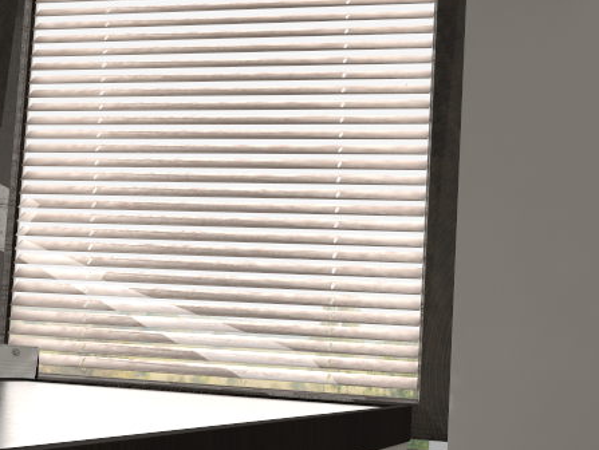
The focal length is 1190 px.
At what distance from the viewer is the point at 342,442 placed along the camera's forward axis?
137cm

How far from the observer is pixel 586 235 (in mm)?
2286

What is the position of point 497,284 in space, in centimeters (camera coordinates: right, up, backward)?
(38, -12, -232)

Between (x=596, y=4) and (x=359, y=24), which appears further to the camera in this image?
(x=359, y=24)

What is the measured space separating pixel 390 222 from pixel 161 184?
10.0 m

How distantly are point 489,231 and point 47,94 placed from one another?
1.23 m

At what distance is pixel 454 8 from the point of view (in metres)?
2.68

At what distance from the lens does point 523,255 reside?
2312 mm

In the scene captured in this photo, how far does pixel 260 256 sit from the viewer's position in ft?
9.04

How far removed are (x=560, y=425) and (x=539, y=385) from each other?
83 mm

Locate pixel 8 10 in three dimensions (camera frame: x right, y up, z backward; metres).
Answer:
(-0.74, 0.55, -2.98)

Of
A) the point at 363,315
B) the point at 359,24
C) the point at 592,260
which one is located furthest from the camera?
the point at 359,24

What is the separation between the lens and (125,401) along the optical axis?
4.70 feet

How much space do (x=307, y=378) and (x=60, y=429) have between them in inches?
72.6

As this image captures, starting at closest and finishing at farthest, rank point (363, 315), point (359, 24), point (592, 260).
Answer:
point (592, 260)
point (363, 315)
point (359, 24)

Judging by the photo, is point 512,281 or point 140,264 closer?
point 512,281

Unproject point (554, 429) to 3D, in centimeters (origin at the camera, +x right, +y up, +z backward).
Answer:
(48, -38, -226)

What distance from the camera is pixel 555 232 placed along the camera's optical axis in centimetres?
230

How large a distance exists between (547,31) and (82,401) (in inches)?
53.8

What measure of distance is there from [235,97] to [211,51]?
1039 cm

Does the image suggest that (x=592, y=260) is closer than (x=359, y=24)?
Yes

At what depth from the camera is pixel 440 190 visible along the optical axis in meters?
2.64

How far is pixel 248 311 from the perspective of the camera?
9.06 ft
